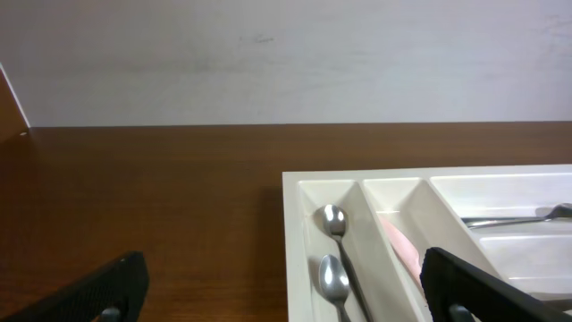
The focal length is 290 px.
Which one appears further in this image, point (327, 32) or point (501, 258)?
point (327, 32)

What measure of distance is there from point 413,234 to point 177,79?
1.644ft

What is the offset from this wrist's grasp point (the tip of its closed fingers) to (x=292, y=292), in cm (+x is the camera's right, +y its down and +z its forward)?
(0.5, 6.6, 12.6)

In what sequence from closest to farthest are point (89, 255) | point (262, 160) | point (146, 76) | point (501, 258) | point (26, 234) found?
point (501, 258) < point (89, 255) < point (26, 234) < point (262, 160) < point (146, 76)

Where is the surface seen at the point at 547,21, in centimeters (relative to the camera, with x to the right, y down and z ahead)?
(47.7, -25.6, 52.7)

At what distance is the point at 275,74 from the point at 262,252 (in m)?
0.37

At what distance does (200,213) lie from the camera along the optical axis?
0.38 meters

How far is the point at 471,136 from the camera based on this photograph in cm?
55.9

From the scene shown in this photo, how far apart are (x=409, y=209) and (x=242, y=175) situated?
24.3 centimetres

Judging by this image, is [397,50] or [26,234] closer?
[26,234]

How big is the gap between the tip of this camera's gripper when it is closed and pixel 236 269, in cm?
22.4

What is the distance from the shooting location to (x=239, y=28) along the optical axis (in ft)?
1.74

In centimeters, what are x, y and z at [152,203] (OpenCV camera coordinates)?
(-18.4, 5.7, 39.6)

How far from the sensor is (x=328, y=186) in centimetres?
35.4

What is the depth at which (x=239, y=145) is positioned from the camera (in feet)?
1.77

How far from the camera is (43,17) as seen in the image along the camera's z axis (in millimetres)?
521

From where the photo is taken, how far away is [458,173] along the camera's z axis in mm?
359

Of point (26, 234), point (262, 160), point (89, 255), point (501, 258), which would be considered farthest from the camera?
point (262, 160)

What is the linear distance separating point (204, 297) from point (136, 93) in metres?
0.47

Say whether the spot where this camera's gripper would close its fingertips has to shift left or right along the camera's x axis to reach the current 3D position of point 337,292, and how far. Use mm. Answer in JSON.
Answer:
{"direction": "right", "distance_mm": 47}

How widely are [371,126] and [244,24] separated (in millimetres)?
318

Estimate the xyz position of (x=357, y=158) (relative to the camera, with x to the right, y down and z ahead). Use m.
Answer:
(0.118, -0.005, 0.491)

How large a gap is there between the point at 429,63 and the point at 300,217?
1.473 feet

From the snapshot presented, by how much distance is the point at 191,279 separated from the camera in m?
0.29

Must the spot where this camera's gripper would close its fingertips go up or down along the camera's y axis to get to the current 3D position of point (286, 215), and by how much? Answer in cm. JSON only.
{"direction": "down", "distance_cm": 2.1}

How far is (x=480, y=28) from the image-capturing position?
1.743ft

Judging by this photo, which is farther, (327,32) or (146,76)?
(146,76)
